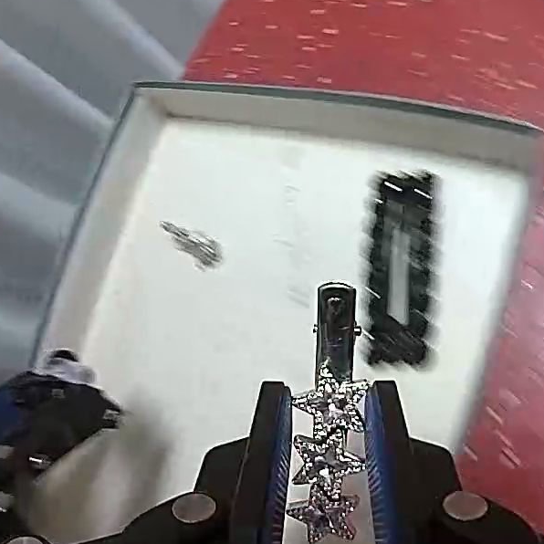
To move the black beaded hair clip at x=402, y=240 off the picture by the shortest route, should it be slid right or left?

right

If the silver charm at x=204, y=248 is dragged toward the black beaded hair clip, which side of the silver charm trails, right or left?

left

